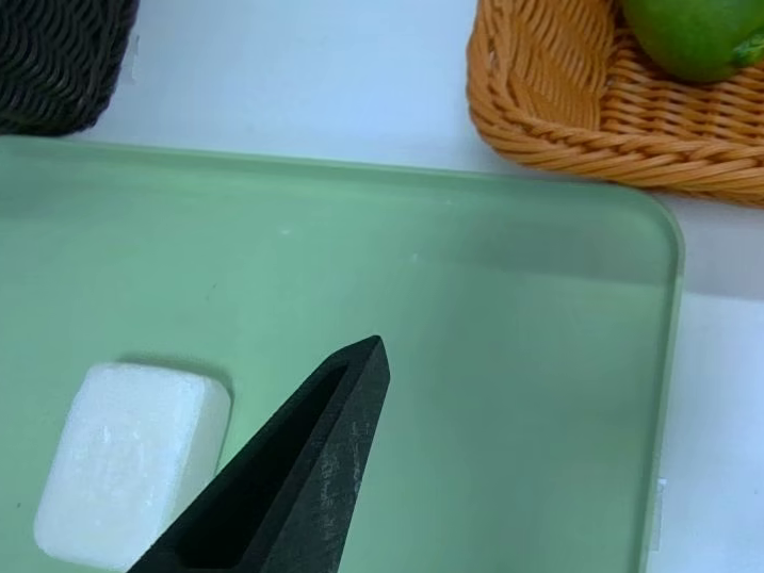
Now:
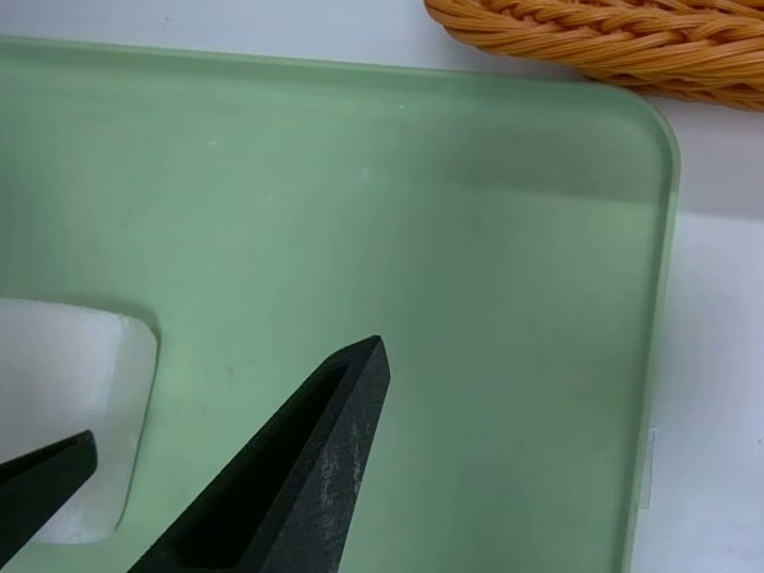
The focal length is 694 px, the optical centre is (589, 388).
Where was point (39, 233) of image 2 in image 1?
[132, 307]
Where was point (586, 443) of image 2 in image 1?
[603, 492]
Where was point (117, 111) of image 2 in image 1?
[204, 204]
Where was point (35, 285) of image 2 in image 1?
[126, 351]
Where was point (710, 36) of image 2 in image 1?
[707, 157]
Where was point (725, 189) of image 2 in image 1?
[723, 273]
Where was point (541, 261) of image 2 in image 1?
[565, 334]
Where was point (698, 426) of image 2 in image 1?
[701, 478]
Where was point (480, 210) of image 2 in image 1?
[512, 290]
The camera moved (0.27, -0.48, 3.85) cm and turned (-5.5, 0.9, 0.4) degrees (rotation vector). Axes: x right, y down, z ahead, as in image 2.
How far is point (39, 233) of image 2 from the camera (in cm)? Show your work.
Match in image 1: (132, 307)
Lens distortion: small
Corrected for the turn = (132, 307) rotated by (5.5, -0.9, -0.4) degrees = (108, 241)
Shift in x = 108 - 39 = 69 px
Pixels from centre = 108 - 589 = -481 px
Depth = (focal length * move right - pixels from centre * move ahead) / shift = (694 * 0.27 - (-481) * 3.85) / 69 = (187.38 - (-1851.85)) / 69 = 2039.23 / 69 = 29.6 cm
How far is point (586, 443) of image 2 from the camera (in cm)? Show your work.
Match in image 1: (603, 492)
Lens distortion: small
Corrected for the turn = (603, 492) rotated by (5.5, -0.9, -0.4) degrees = (592, 425)
Shift in y = 425 - 443 = -18 px
Pixels from centre = 425 - 388 = 37 px
Depth = (focal length * move down - pixels from centre * move ahead) / shift = (694 * (-0.48) - 37 * 3.85) / (-18) = (-333.12 - 142.45) / (-18) = -475.57 / (-18) = 26.4 cm
